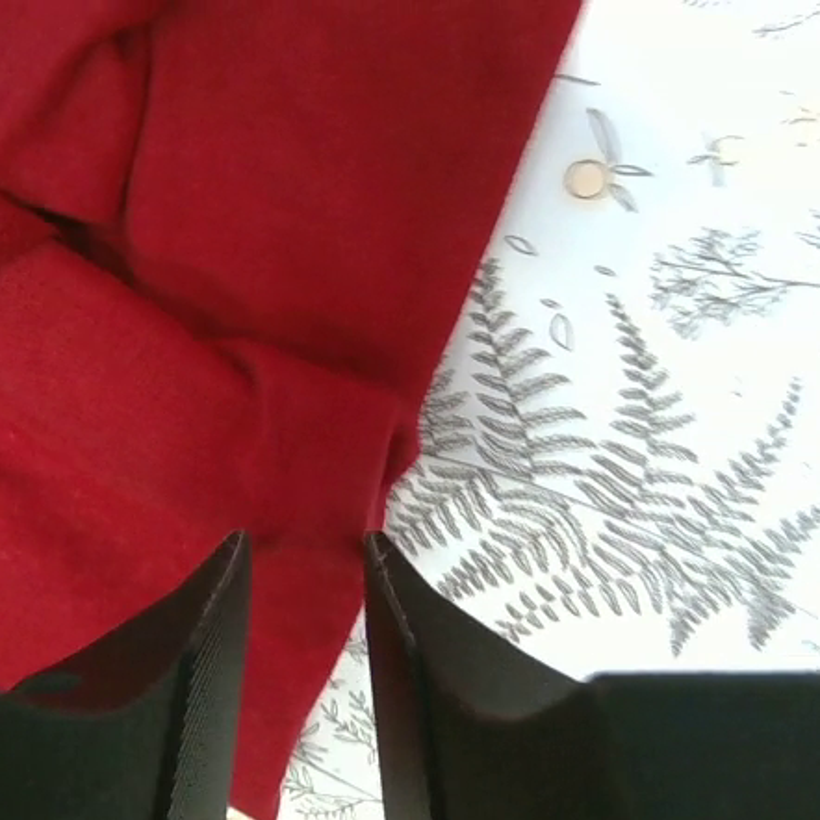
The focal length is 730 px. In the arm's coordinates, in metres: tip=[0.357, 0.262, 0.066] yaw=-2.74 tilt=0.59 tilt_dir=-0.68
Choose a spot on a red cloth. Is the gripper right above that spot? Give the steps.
Red cloth: pixel (95, 282)
Where the gripper would land: (339, 498)
Offset right in the image ≈ -0.057 m
Offset up in the image ≈ 0.049 m
Image right, in the arm's axes = (cos(yaw), sin(yaw)) = (cos(-2.74), sin(-2.74)) = (-0.920, -0.391)
Image up, in the arm's axes = (-sin(yaw), cos(yaw)) = (0.391, -0.920)
Move = offset right × image right + offset up × image up = -0.057 × (-0.920, -0.391) + 0.049 × (0.391, -0.920) = (0.072, -0.023) m
New position = tip + move = (0.357, 0.262) + (0.072, -0.023) = (0.429, 0.239) m
Length of the move = √(0.072² + (-0.023)²) = 0.076 m
Lined up (within 0.02 m)? 0.076 ≥ 0.02, so no
